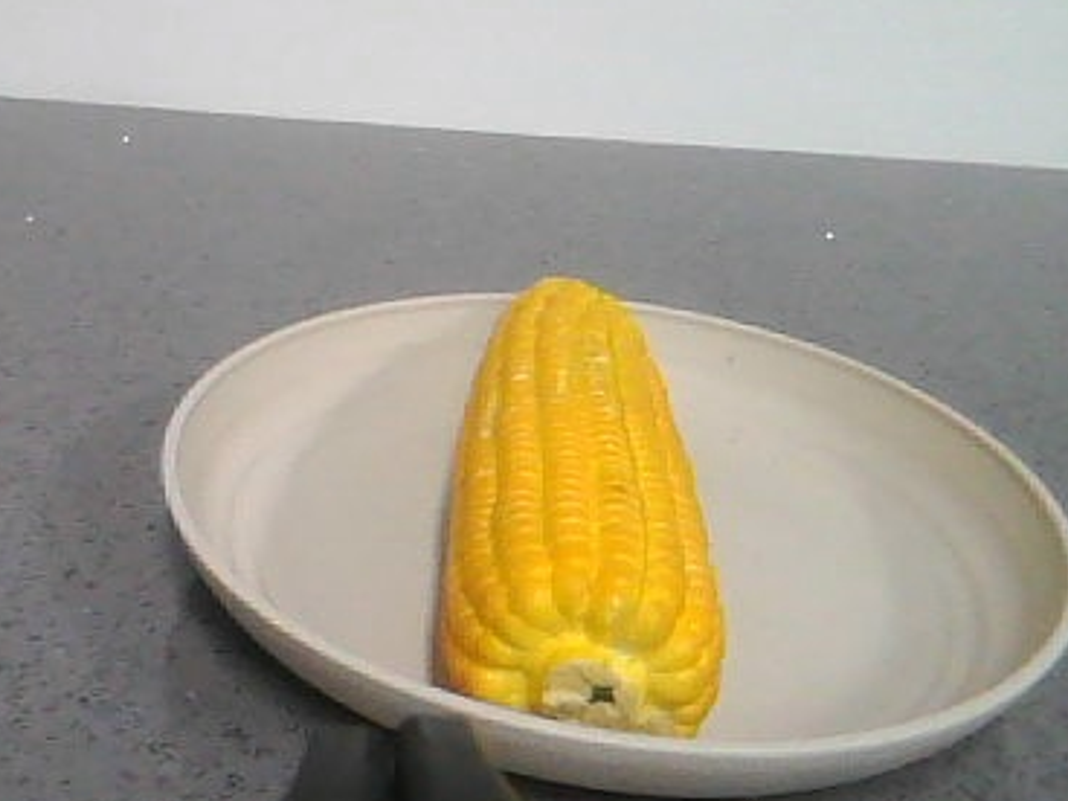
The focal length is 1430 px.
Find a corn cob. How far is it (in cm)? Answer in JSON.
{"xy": [581, 599], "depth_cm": 23.8}
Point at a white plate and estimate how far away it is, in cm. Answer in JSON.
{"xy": [898, 564], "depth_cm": 32.5}
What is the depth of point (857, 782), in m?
0.270
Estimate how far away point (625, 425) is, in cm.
28.4
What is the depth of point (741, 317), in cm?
47.3
